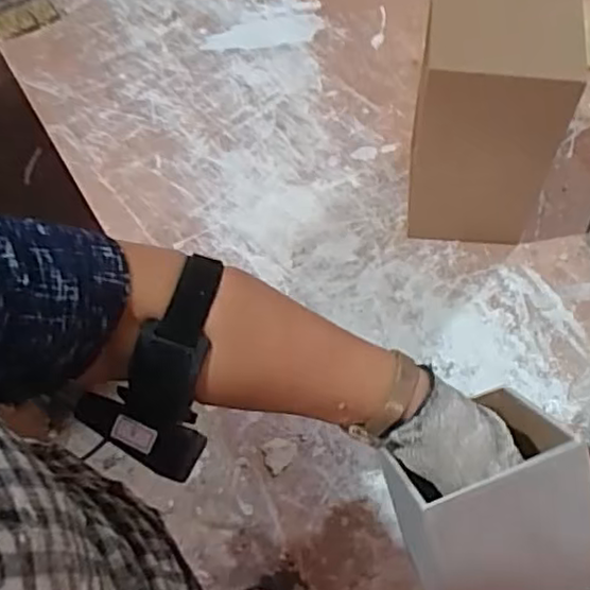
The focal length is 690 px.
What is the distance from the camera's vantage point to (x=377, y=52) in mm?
761

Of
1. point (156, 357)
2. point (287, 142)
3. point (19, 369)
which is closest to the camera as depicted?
point (19, 369)

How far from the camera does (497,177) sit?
0.530 m

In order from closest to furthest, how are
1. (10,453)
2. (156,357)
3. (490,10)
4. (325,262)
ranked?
(10,453) < (156,357) < (490,10) < (325,262)

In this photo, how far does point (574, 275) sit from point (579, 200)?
0.287 ft

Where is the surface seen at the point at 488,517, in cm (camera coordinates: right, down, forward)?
(12.0, 13.8, 41.5)

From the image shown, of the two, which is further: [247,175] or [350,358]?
[247,175]

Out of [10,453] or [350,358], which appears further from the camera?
[350,358]

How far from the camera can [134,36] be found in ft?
2.632

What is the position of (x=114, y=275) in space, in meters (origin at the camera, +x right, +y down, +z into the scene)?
(-0.089, -0.010, 0.358)

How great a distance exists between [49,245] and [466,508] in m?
0.281

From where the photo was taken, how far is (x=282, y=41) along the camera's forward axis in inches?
30.56

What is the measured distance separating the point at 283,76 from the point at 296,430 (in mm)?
392

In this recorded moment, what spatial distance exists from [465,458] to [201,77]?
1.738ft

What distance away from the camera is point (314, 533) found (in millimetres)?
545

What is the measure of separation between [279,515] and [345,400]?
0.641 feet

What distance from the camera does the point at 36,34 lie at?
80.7 centimetres

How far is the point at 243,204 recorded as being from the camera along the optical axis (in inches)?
26.91

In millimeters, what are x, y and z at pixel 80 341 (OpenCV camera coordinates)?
(-102, 22, 345)

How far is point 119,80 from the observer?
0.771 metres

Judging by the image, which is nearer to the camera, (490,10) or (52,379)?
(52,379)

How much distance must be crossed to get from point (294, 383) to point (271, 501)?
203 mm

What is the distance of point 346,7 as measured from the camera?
0.796 metres
